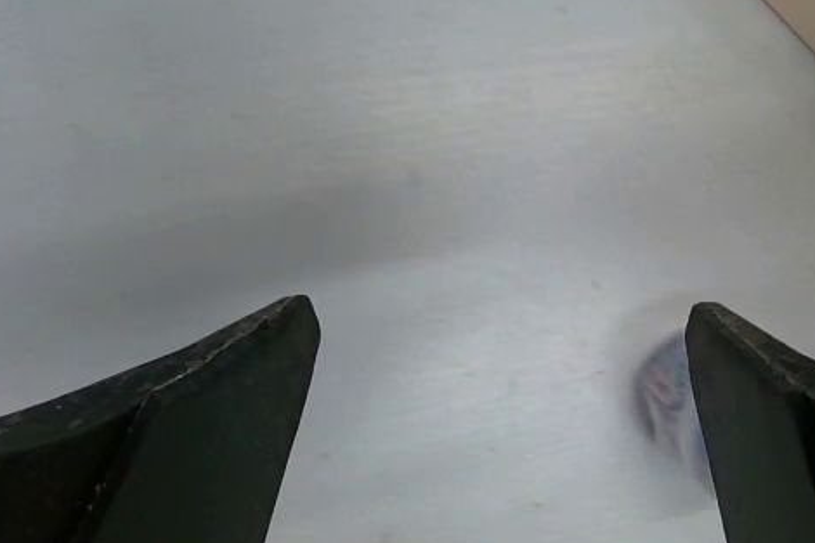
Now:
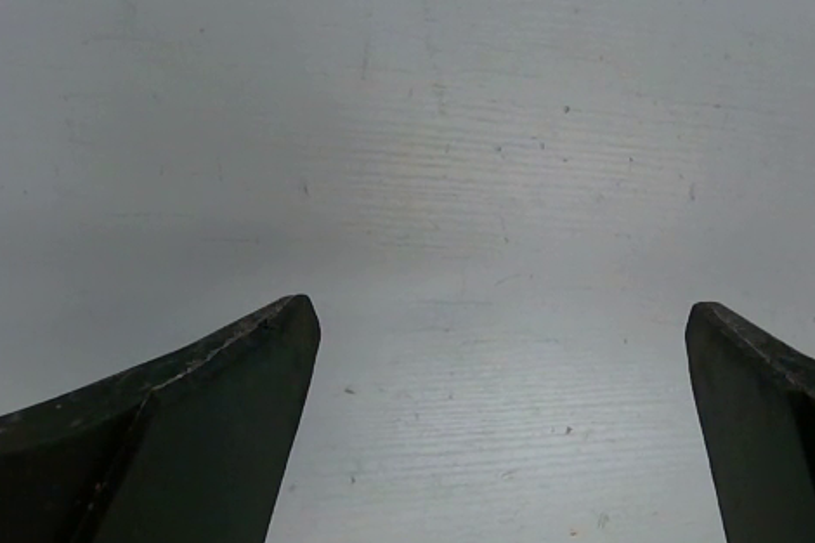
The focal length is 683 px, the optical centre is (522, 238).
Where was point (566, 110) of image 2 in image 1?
[235, 116]
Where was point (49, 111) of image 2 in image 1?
out of view
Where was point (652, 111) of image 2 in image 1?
[340, 96]
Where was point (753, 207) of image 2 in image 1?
[489, 176]
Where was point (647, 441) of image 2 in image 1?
[415, 449]
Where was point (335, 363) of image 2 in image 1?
hidden
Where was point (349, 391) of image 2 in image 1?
hidden
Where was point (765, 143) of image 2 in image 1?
[489, 100]
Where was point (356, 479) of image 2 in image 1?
out of view
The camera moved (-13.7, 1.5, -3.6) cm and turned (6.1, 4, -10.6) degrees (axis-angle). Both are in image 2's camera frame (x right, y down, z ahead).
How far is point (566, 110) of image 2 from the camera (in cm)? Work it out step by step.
Match in image 1: (235, 116)
Lens distortion: small
Without the rotation = (235, 116) rotated by (-6.1, -4, 10.6) degrees = (204, 131)
Parallax in x = 204 - 566 = -362 px
Pixels from centre = 204 - 522 = -318 px
Depth = (focal length · move right - pixels from centre · move ahead) / parallax = (683 · (-13.7) - (-318) · (-3.6)) / (-362) = (-9357.1 - 1144.8) / (-362) = -10501.9 / (-362) = 29.0 cm
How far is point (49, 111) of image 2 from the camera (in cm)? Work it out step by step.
Match in image 1: out of view, so can't triangulate
Estimated depth ≈ 23.9 cm
